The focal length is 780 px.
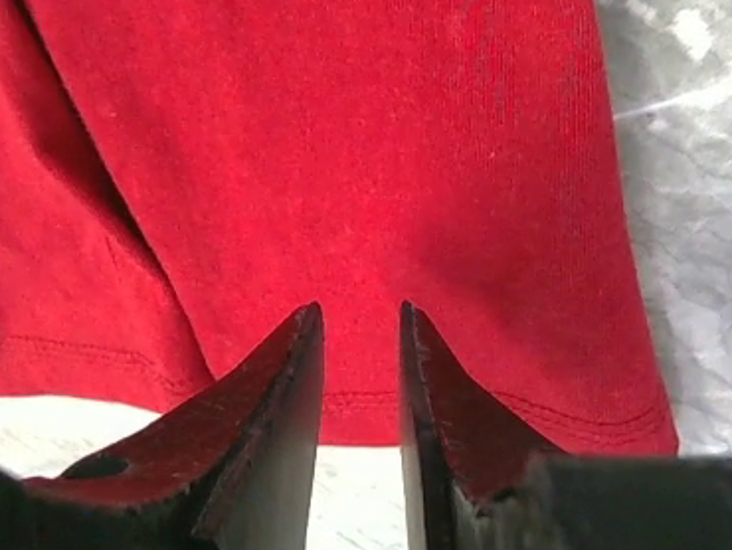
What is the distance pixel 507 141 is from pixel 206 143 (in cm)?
7.0

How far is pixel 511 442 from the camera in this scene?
0.084 m

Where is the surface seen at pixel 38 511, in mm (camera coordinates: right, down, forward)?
(-17, 13, 43)

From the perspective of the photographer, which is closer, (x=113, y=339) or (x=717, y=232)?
(x=717, y=232)

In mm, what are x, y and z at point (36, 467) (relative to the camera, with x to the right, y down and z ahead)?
(-142, 83, 344)

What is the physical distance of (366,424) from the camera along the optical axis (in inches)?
8.82

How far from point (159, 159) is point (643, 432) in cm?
13.1

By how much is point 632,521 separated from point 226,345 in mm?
189

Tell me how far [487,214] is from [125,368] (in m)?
0.140

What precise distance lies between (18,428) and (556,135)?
0.878 ft

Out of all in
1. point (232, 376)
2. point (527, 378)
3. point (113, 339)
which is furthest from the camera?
point (113, 339)

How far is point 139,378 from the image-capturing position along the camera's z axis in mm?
247

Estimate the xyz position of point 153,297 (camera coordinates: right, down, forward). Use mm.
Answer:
(-57, 6, 211)

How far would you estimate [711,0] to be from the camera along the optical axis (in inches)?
4.86

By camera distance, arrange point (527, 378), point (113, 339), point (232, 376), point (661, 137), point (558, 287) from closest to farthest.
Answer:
point (232, 376) < point (661, 137) < point (558, 287) < point (527, 378) < point (113, 339)

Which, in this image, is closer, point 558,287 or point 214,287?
point 558,287

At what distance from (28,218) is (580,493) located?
20.6 cm

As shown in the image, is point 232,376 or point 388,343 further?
point 388,343

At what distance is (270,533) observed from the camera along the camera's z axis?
0.107 meters

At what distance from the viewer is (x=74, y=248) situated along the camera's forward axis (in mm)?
213

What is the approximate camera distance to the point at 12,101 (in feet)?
0.584

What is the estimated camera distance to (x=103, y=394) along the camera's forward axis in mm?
263

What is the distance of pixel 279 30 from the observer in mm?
150
